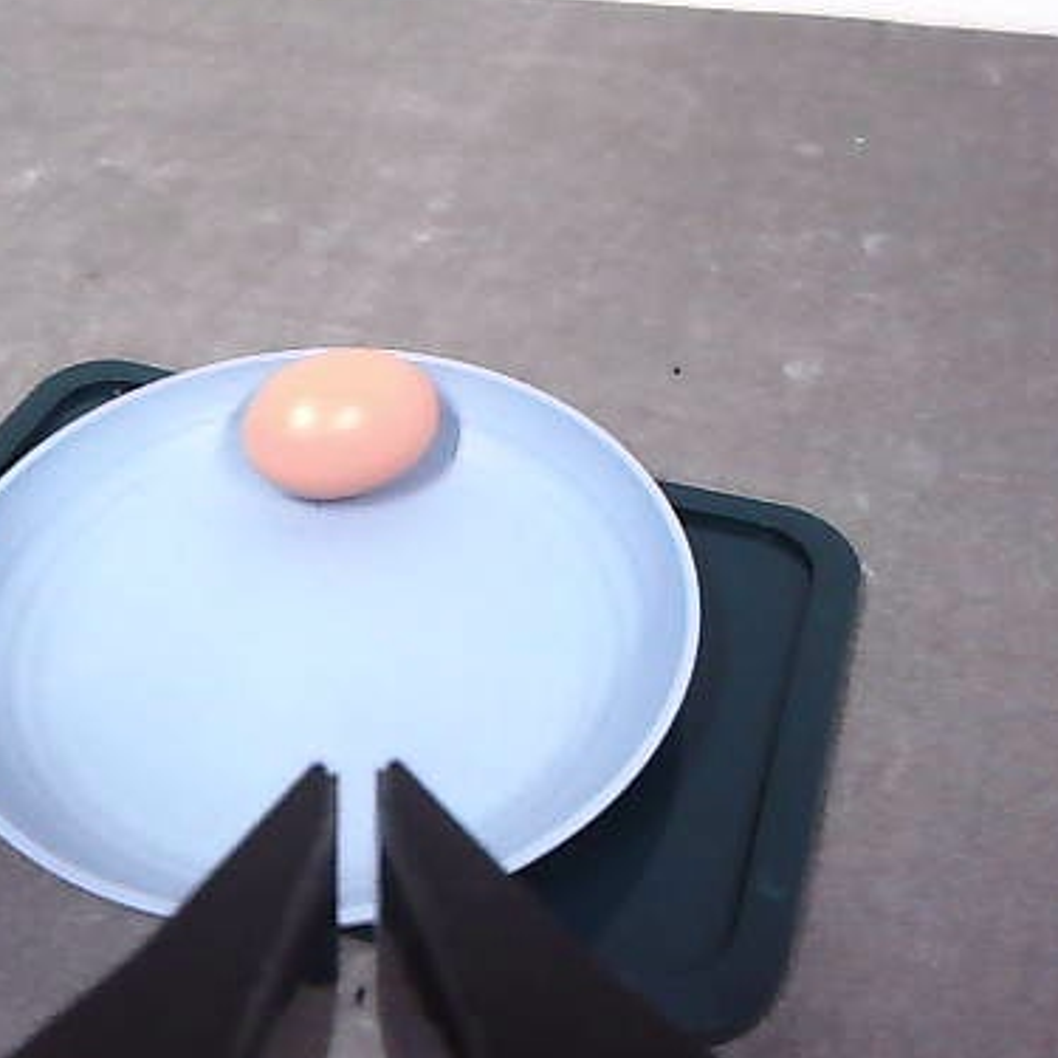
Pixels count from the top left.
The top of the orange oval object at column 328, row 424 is 0.048 m above the table.
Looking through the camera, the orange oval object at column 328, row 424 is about 0.359 m away.
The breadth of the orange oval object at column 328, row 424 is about 0.056 m.
